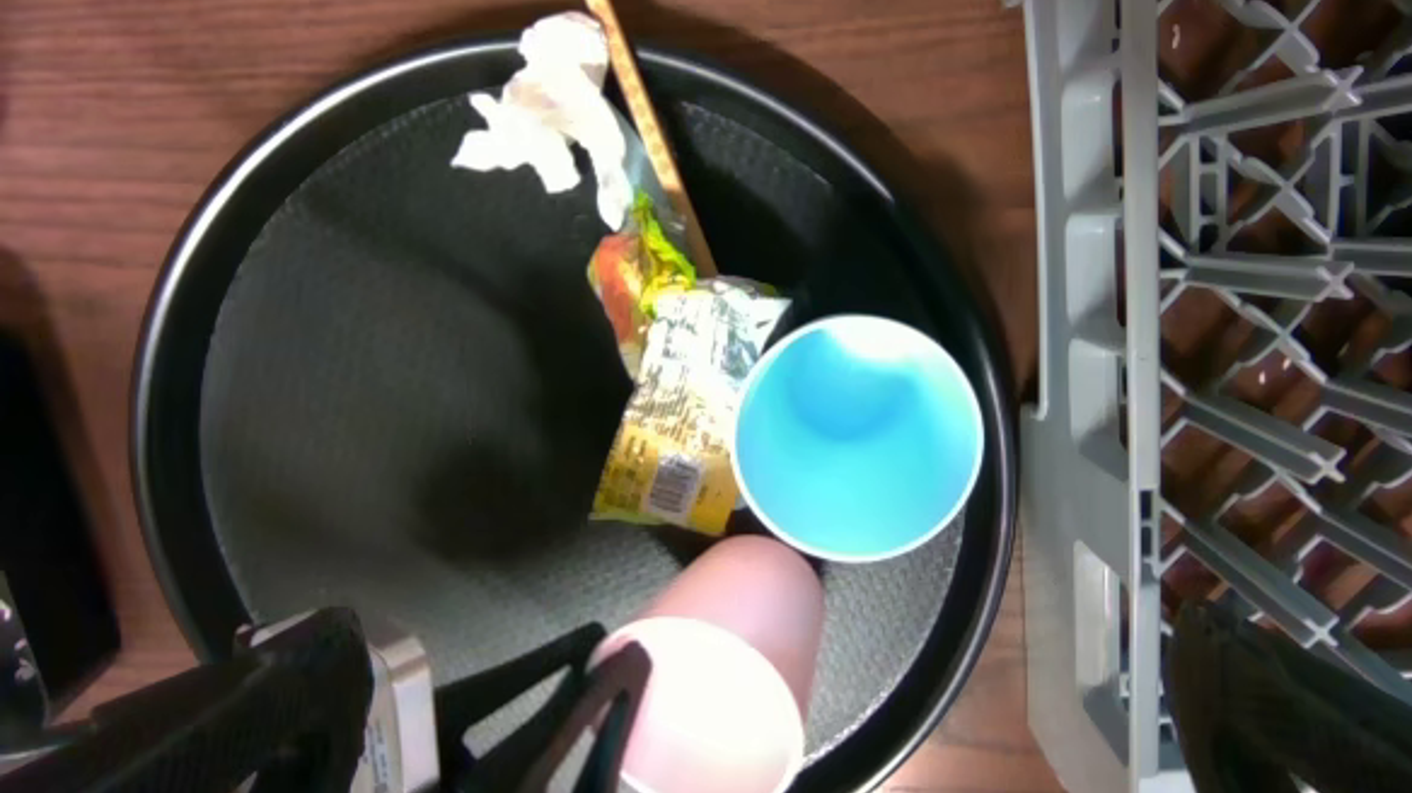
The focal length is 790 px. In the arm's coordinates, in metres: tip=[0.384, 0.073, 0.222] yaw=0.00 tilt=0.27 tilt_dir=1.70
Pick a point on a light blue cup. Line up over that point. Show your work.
Light blue cup: at (857, 446)
Spot straight below the gripper: (789, 387)
Offset right in the picture ≈ 0.026 m
Offset up in the picture ≈ -0.024 m
Picture right, in the arm's axes = (cos(yaw), sin(yaw)) = (cos(0.00), sin(0.00)) = (1.000, 0.000)
Picture up, in the arm's axes = (-sin(yaw), cos(yaw)) = (0.000, 1.000)
Move = offset right * picture right + offset up * picture up = 0.026 * (1.000, 0.000) + (-0.024) * (0.000, 1.000) = (0.026, -0.024) m
New position = tip + move = (0.384, 0.073) + (0.026, -0.024) = (0.410, 0.049) m
Distance to move = sqrt(0.026^2 + (-0.024)^2) = 0.035 m
Already lined up (within 0.02 m)? 0.035 >= 0.02, so no
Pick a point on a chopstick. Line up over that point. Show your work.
Chopstick: at (598, 8)
Spot straight below the gripper: (789, 387)
Offset right in the picture ≈ -0.067 m
Offset up in the picture ≈ 0.133 m
Picture right, in the arm's axes = (cos(yaw), sin(yaw)) = (cos(0.00), sin(0.00)) = (1.000, 0.000)
Picture up, in the arm's axes = (-sin(yaw), cos(yaw)) = (0.000, 1.000)
Move = offset right * picture right + offset up * picture up = -0.067 * (1.000, 0.000) + 0.133 * (0.000, 1.000) = (-0.067, 0.133) m
New position = tip + move = (0.384, 0.073) + (-0.067, 0.133) = (0.317, 0.206) m
Distance to move = sqrt((-0.067)^2 + 0.133^2) = 0.149 m
Already lined up (within 0.02 m)? 0.149 >= 0.02, so no
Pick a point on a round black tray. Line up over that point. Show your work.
Round black tray: at (755, 153)
Spot straight below the gripper: (789, 387)
Offset right in the picture ≈ -0.014 m
Offset up in the picture ≈ 0.087 m
Picture right, in the arm's axes = (cos(yaw), sin(yaw)) = (cos(0.00), sin(0.00)) = (1.000, 0.000)
Picture up, in the arm's axes = (-sin(yaw), cos(yaw)) = (0.000, 1.000)
Move = offset right * picture right + offset up * picture up = -0.014 * (1.000, 0.000) + 0.087 * (0.000, 1.000) = (-0.014, 0.087) m
New position = tip + move = (0.384, 0.073) + (-0.014, 0.087) = (0.370, 0.160) m
Distance to move = sqrt((-0.014)^2 + 0.087^2) = 0.088 m
Already lined up (within 0.02 m)? 0.088 >= 0.02, so no
